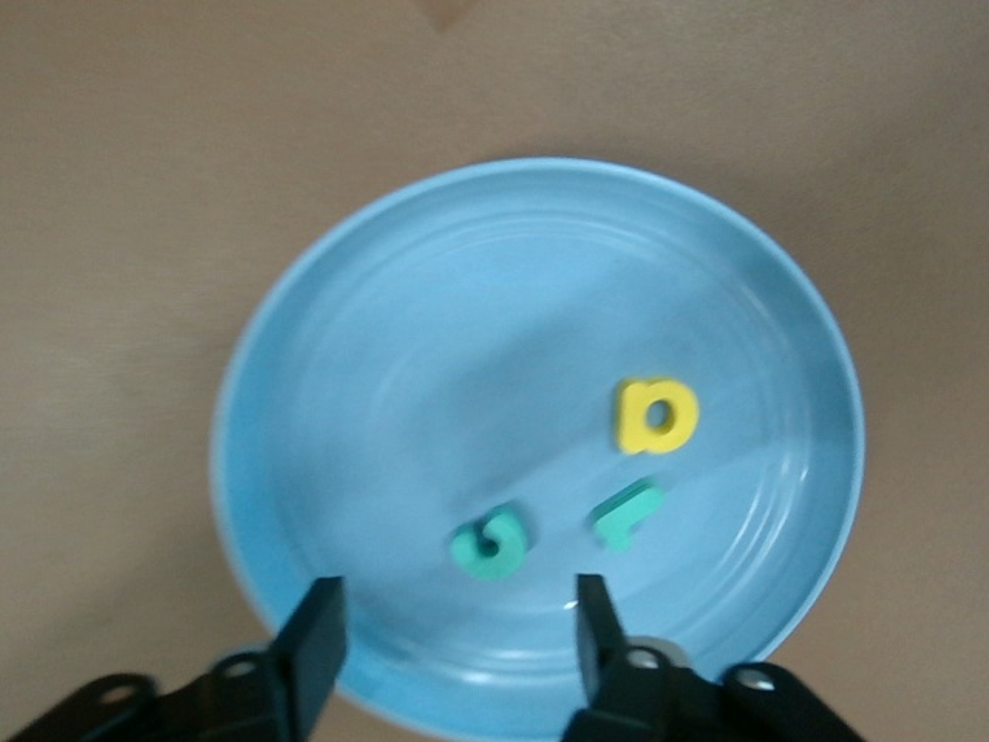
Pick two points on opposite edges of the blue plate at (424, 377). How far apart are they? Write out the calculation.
Real span ≈ 19.3 cm
Opposite edges: (231, 558), (836, 326)
Span in the image = √((836 − 231)² + (558 − 326)²) = 648 px
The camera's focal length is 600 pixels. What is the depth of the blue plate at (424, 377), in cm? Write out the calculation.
Depth = focal length × real span ÷ span in the image = 600 × 19.3 ÷ 648 = 17.9 cm
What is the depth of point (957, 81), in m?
0.173
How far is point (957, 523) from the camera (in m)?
0.216
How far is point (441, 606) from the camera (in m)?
0.215
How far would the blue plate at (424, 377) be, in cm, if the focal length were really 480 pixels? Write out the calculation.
Depth = focal length × real span ÷ span in the image = 480 × 19.3 ÷ 648 = 14.3 cm
